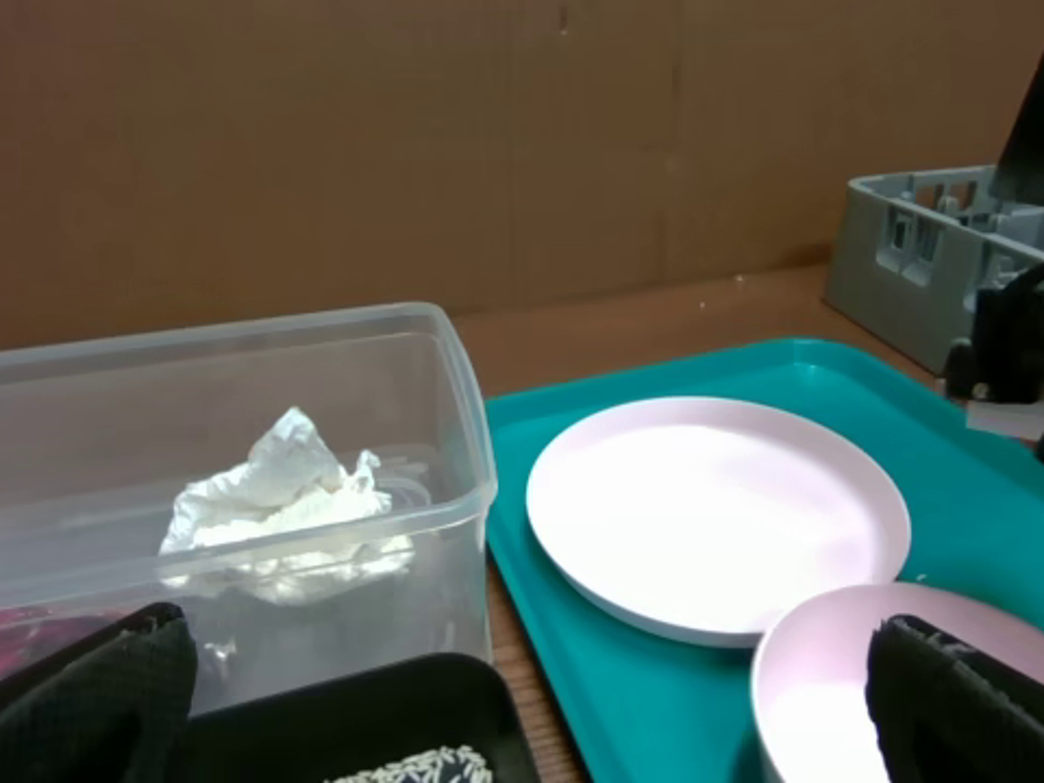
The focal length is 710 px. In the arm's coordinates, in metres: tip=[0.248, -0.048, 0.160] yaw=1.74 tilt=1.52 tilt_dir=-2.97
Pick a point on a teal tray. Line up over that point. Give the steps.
Teal tray: pixel (651, 692)
Spot straight below the gripper: below the picture
Offset right in the picture ≈ 0.042 m
Offset up in the picture ≈ 0.121 m
Picture right, in the arm's axes = (cos(yaw), sin(yaw)) = (cos(1.74), sin(1.74)) = (-0.168, 0.986)
Picture up, in the arm's axes = (-sin(yaw), cos(yaw)) = (-0.986, -0.168)
Move = offset right × picture right + offset up × picture up = 0.042 × (-0.168, 0.986) + 0.121 × (-0.986, -0.168) = (-0.126, 0.021) m
New position = tip + move = (0.248, -0.048) + (-0.126, 0.021) = (0.122, -0.027) m
Length of the move = √((-0.126)² + 0.021²) = 0.128 m
Lined up before the move (within 0.02 m)? 0.128 ≥ 0.02, so no
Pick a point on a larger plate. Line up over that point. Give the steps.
Larger plate: pixel (714, 512)
Spot straight below the gripper: below the picture
Offset right in the picture ≈ 0.088 m
Offset up in the picture ≈ 0.225 m
Picture right, in the arm's axes = (cos(yaw), sin(yaw)) = (cos(1.74), sin(1.74)) = (-0.168, 0.986)
Picture up, in the arm's axes = (-sin(yaw), cos(yaw)) = (-0.986, -0.168)
Move = offset right × picture right + offset up × picture up = 0.088 × (-0.168, 0.986) + 0.225 × (-0.986, -0.168) = (-0.237, 0.049) m
New position = tip + move = (0.248, -0.048) + (-0.237, 0.049) = (0.011, 0.001) m
Length of the move = √((-0.237)² + 0.049²) = 0.242 m
Lined up before the move (within 0.02 m)? 0.242 ≥ 0.02, so no
